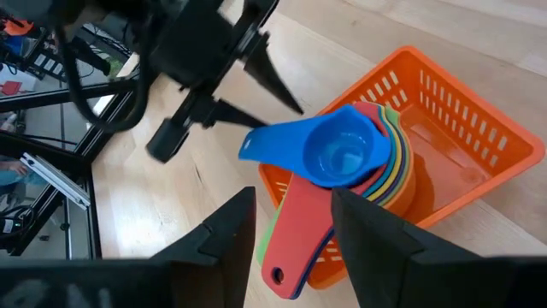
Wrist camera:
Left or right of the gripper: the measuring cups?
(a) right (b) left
a
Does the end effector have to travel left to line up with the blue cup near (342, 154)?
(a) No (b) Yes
a
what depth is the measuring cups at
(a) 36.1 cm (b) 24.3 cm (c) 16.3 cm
c
